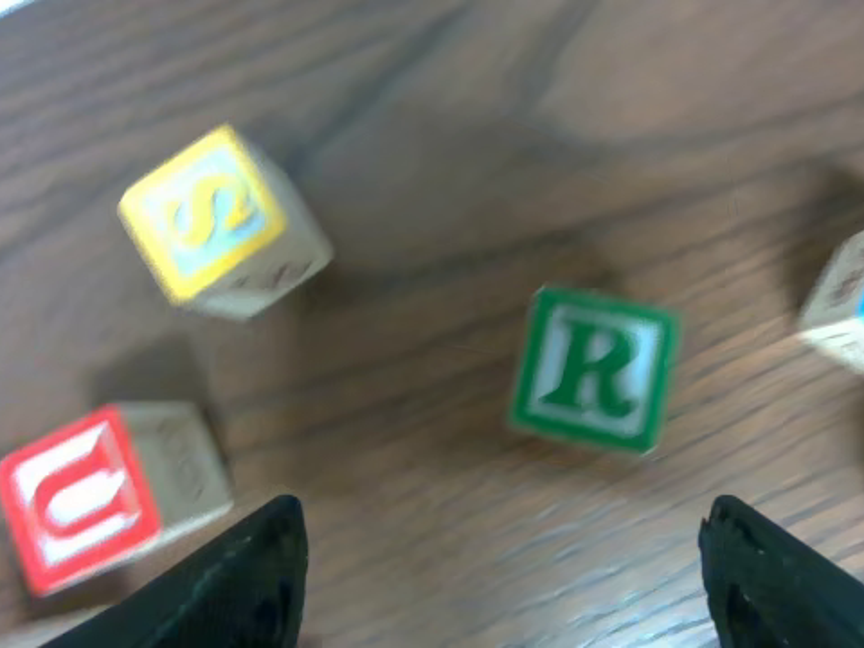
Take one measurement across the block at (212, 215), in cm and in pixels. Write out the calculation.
True size ≈ 4.0 cm
Opposite edges: (172, 157), (271, 301)
Size in pixels = √((271 - 172)² + (301 - 157)²) = 175 px
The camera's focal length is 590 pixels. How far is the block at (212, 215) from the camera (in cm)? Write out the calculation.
Depth = focal length · true size / size in pixels = 590 · 4.0 / 175 = 13.5 cm
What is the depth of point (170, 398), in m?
0.15
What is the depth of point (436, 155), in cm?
15.9
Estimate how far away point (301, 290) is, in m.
0.16
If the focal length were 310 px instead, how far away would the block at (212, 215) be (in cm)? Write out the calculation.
Depth = focal length · true size / size in pixels = 310 · 4.0 / 175 = 7.1 cm
